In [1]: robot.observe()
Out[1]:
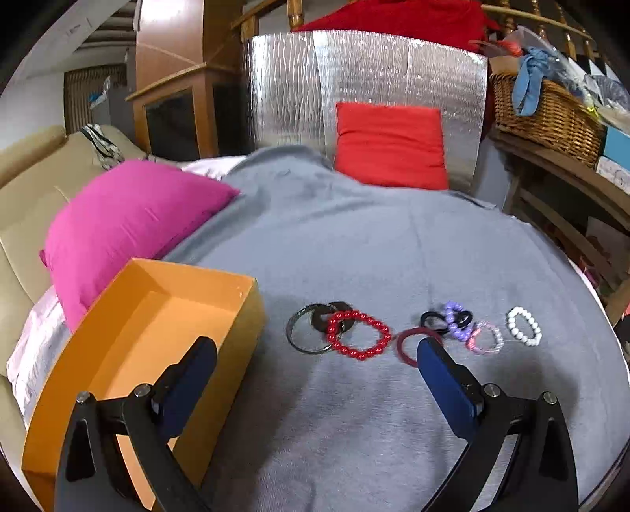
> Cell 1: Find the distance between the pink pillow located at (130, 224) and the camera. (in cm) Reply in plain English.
The pink pillow located at (130, 224) sits about 28.7 centimeters away.
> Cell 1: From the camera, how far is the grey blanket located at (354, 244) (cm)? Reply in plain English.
It's roughly 38.0 centimeters from the lens.
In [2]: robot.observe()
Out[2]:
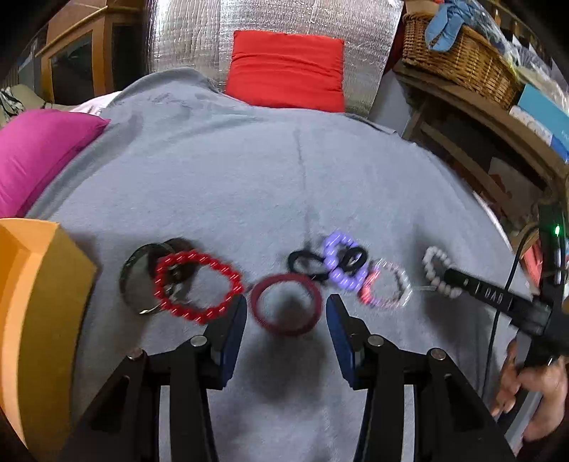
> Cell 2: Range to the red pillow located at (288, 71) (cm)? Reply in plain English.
Somewhere near 53.9 centimeters.
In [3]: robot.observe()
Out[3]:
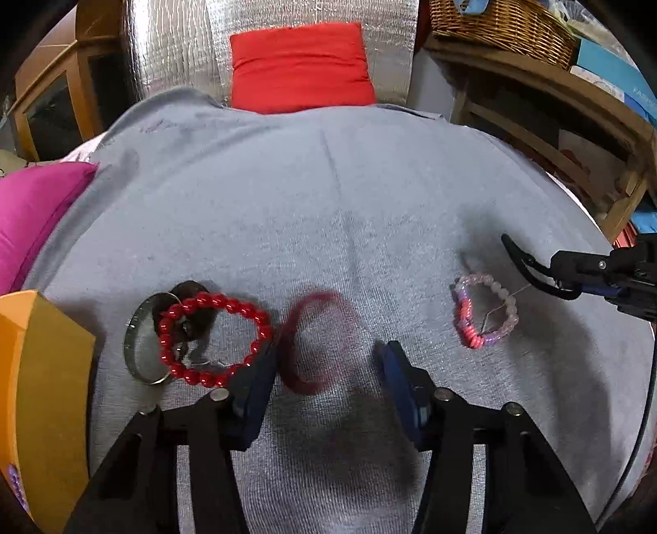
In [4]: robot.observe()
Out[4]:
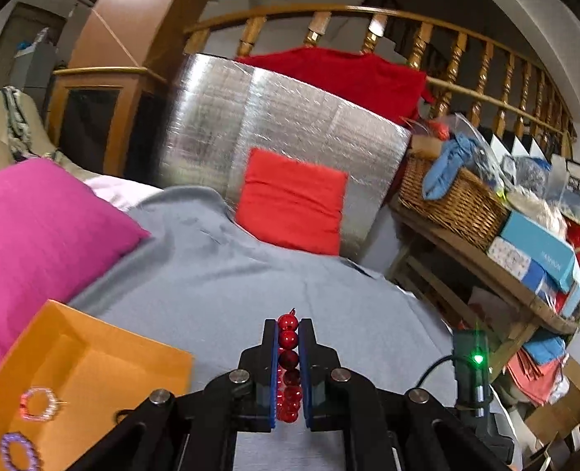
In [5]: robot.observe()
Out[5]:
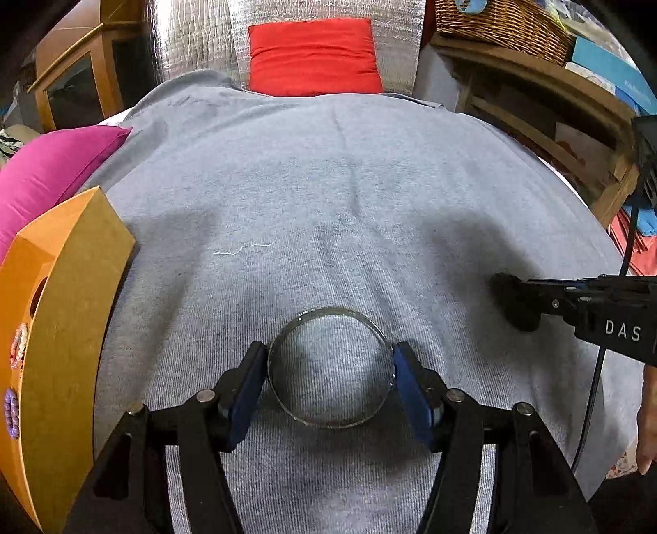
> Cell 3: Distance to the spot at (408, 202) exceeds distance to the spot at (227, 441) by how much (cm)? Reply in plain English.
My estimate is 14.6 centimeters.
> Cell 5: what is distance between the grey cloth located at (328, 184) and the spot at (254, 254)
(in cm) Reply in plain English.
9.3 centimeters or so.
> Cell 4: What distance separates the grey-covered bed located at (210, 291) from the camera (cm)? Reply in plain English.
43.9 centimeters from the camera.
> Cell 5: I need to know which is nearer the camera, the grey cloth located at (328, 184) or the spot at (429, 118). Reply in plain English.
Pretty sure it's the grey cloth located at (328, 184).
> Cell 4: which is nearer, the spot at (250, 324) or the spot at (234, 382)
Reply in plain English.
It's the spot at (234, 382).
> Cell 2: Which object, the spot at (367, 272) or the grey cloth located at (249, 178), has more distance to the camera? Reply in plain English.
The grey cloth located at (249, 178) is farther.
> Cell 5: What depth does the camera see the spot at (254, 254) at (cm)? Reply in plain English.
Looks like 16.1 centimeters.
